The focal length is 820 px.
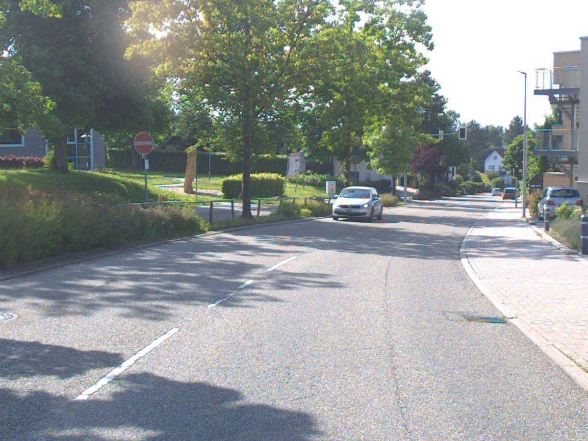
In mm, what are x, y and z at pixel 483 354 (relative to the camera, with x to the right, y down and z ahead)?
(1816, 1222, 7935)

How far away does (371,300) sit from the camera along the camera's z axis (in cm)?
1134

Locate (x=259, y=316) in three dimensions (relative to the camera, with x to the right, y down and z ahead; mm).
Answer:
(-415, 1085, 9828)

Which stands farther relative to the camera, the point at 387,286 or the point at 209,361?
the point at 387,286

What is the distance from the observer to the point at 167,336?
8.35 meters

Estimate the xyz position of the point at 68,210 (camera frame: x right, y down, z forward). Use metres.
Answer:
(-4.42, -0.19, 16.13)

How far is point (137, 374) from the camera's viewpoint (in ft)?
22.2

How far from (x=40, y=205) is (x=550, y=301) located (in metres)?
9.68

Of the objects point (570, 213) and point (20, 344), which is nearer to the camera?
point (20, 344)

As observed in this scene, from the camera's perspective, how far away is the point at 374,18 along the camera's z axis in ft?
165

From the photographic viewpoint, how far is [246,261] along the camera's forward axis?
53.7 feet

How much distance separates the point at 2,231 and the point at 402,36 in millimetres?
37061

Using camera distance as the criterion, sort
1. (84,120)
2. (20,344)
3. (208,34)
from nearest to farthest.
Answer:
(20,344) < (208,34) < (84,120)

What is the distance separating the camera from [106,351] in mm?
7622

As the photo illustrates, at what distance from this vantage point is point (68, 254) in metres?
15.8

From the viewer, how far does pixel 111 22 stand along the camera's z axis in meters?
39.4

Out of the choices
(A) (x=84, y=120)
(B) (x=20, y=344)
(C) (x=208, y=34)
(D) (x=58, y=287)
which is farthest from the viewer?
(A) (x=84, y=120)

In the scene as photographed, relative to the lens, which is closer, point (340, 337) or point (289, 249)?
point (340, 337)

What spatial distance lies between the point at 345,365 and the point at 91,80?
33.9 metres

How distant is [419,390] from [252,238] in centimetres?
1635

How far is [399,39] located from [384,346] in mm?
38983

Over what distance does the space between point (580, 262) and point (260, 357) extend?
11611 mm

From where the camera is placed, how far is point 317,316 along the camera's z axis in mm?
9878
